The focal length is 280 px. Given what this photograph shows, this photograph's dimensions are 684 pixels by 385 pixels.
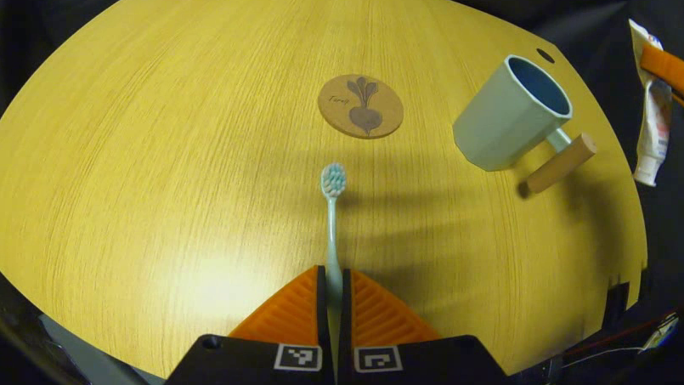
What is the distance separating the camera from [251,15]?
0.945 ft

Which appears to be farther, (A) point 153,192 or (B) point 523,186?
(B) point 523,186

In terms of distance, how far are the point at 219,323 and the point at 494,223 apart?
0.225 m

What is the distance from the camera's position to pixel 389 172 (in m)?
0.210

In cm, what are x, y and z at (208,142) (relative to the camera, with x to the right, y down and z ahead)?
(-10.5, -4.3, 19.2)

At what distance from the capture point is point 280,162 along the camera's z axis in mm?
196

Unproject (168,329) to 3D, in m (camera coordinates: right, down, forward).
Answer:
(-0.110, 0.105, 0.129)

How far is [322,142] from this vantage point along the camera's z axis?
0.211 metres

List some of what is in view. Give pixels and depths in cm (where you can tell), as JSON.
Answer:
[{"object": "toothbrush", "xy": [331, 208]}, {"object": "empty cup", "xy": [512, 115], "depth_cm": 16.8}, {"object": "coaster", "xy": [360, 105], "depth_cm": 23.4}]

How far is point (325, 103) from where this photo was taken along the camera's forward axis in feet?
0.749

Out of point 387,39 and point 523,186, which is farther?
point 387,39

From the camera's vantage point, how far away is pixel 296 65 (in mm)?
251

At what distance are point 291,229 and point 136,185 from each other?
127 mm

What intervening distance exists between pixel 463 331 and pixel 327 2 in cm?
50.4

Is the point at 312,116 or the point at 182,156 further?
the point at 312,116

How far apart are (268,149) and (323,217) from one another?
0.073 meters

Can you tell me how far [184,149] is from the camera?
7.28 inches

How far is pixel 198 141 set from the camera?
19.0 cm
